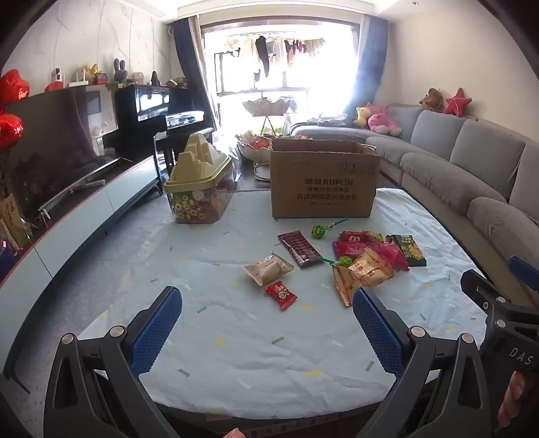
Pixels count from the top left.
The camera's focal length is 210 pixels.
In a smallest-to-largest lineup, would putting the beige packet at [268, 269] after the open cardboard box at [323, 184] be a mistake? yes
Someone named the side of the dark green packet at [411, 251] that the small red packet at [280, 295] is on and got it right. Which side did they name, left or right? left
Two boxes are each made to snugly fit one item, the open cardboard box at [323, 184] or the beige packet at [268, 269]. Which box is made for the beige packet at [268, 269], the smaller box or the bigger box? the smaller box
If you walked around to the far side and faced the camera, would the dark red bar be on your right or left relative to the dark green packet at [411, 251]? right
